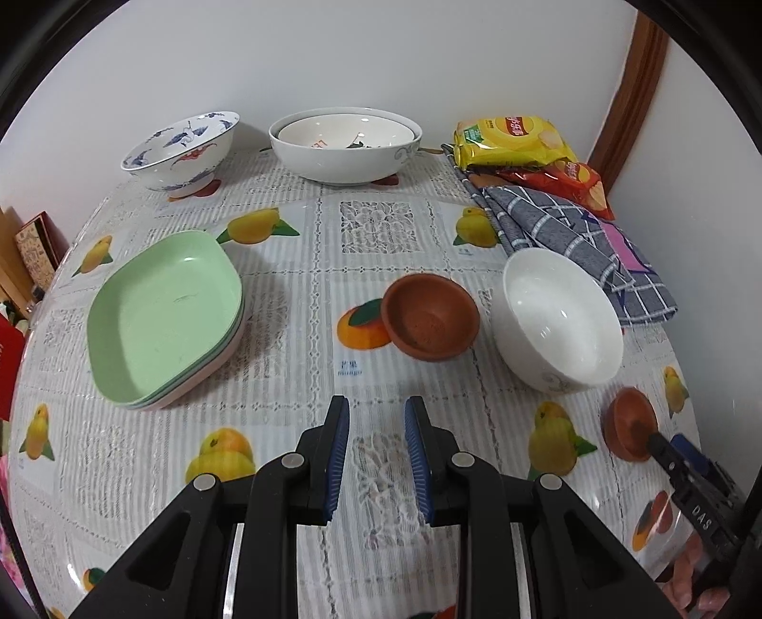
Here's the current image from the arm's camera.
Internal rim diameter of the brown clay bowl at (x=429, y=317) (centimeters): 6.3
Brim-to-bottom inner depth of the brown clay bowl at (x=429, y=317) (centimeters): 2.0
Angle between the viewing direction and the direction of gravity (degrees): 36
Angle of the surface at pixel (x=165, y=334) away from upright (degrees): 89
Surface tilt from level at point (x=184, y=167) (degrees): 69
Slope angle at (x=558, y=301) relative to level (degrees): 51
